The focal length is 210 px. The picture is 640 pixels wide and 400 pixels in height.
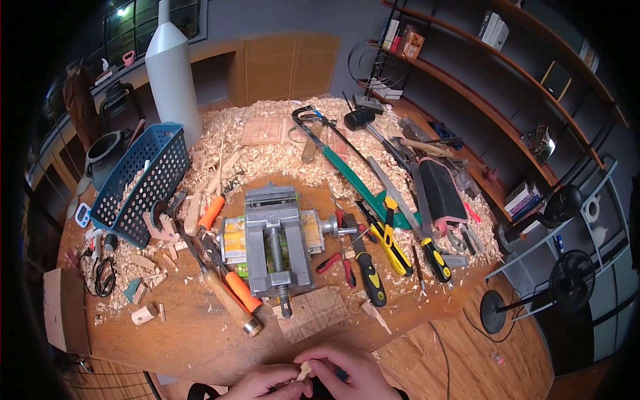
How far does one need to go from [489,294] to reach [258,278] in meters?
1.61

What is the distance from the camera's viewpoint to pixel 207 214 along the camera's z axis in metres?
0.35

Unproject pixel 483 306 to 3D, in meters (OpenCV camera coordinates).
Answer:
(1.070, 0.598, 1.086)

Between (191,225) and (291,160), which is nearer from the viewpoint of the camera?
(191,225)

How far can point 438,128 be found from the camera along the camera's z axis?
115.2 cm

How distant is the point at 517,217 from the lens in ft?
2.91

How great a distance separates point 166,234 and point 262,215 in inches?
9.52

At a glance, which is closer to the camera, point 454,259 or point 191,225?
point 191,225

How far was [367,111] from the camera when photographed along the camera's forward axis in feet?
1.80

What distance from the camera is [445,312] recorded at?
37.2 cm

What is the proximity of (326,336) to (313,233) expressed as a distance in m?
0.18

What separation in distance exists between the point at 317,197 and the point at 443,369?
4.054 feet

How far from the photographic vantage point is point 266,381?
0.19 meters

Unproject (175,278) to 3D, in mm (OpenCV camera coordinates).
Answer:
(-303, 106, 296)

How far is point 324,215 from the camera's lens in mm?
437

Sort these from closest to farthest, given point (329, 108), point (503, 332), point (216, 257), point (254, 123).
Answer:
point (216, 257) < point (254, 123) < point (329, 108) < point (503, 332)

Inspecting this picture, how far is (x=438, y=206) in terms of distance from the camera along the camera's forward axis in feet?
1.51

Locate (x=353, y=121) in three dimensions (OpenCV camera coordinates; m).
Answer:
(0.057, -0.289, 0.535)

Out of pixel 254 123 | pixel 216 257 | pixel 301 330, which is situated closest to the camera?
pixel 301 330

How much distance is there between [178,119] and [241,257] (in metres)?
0.43

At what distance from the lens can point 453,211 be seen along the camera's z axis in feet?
1.42

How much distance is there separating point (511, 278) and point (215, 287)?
172.4cm

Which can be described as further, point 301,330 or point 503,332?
point 503,332
